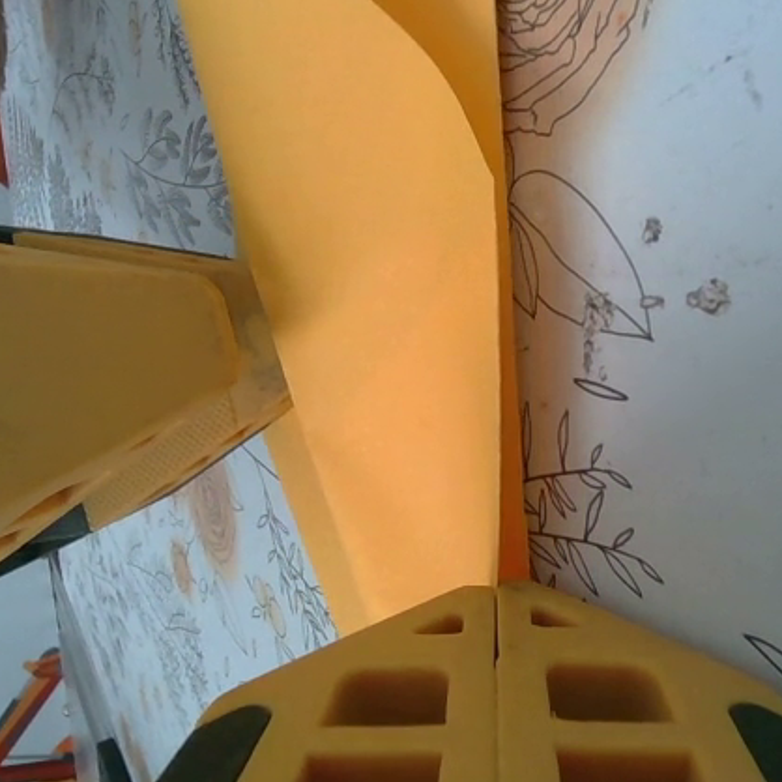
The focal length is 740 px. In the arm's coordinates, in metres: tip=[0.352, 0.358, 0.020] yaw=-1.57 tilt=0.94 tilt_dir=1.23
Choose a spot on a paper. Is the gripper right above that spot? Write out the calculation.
Paper: pixel (339, 27)
Going straight down, the gripper lands at: (533, 607)
Gap right in the image ≈ -0.022 m
Gap up in the image ≈ 0.075 m
Image right, in the arm's axes = (cos(yaw), sin(yaw)) = (cos(-1.57), sin(-1.57)) = (0.001, -1.000)
Image up, in the arm's axes = (-sin(yaw), cos(yaw)) = (1.000, 0.001)
Move = gap right · image right + gap up · image up = -0.022 · (0.001, -1.000) + 0.075 · (1.000, 0.001) = (0.075, 0.022) m
Goal = tip + move = (0.352, 0.358) + (0.075, 0.022) = (0.427, 0.380) m
Length of the move = √(0.075² + 0.022²) = 0.078 m
Lined up (within 0.02 m)? 0.078 ≥ 0.02, so no
